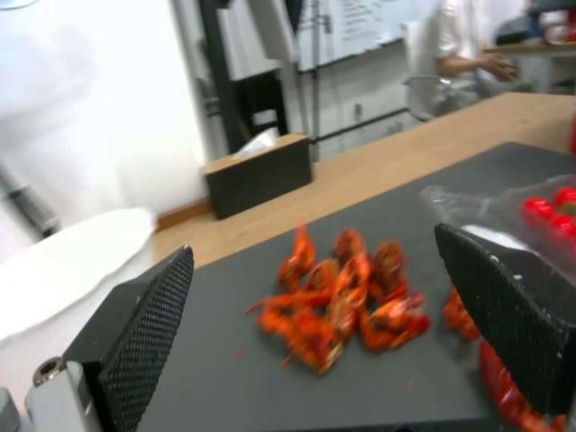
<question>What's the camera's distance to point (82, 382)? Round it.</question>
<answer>~0.06 m.</answer>
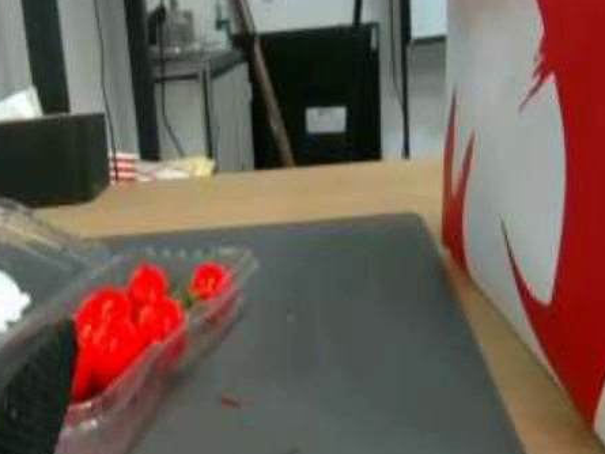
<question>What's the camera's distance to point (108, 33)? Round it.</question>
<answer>~1.38 m.</answer>
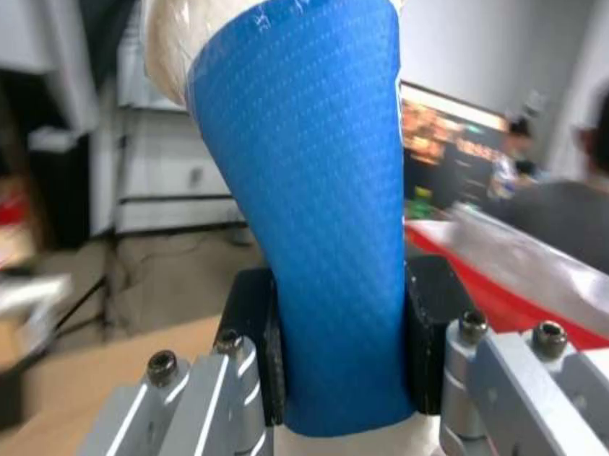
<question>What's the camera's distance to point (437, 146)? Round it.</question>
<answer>~1.41 m.</answer>
